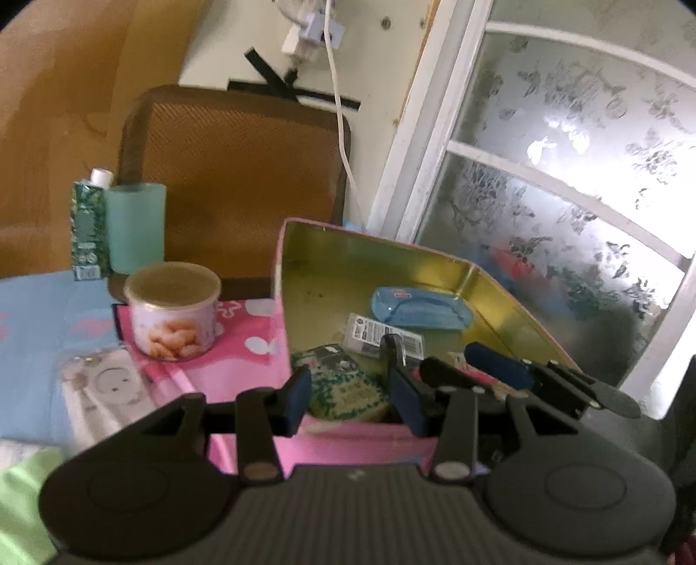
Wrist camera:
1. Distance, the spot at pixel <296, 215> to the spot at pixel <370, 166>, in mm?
Straight line: 188 mm.
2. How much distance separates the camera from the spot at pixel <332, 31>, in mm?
Looks like 339 mm.
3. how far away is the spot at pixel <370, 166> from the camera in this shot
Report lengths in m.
Depth: 0.595 m.
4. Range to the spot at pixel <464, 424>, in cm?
The spot at pixel <464, 424> sits about 7.5 cm away.
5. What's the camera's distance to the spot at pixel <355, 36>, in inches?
Estimated at 16.6 in.
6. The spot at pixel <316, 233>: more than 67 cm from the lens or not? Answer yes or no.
No
